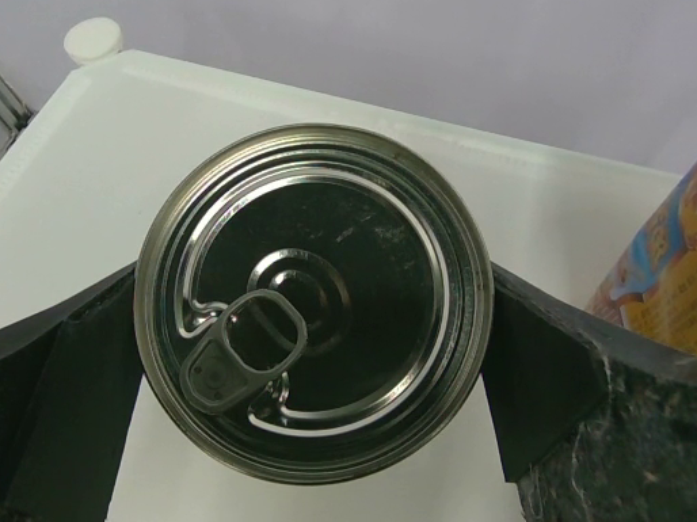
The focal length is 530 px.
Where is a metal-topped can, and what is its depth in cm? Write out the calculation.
Pixel: (315, 270)
Edges: (313, 125), (313, 483)
Size in the image = 483 − 125 = 358 px
Real size ≈ 6.9 cm
Distance from the camera = focal length × real size / size in the image = 530 × 6.9 / 358 = 10.2 cm
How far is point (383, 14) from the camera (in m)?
0.410
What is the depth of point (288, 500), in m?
0.202
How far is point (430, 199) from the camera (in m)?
0.106
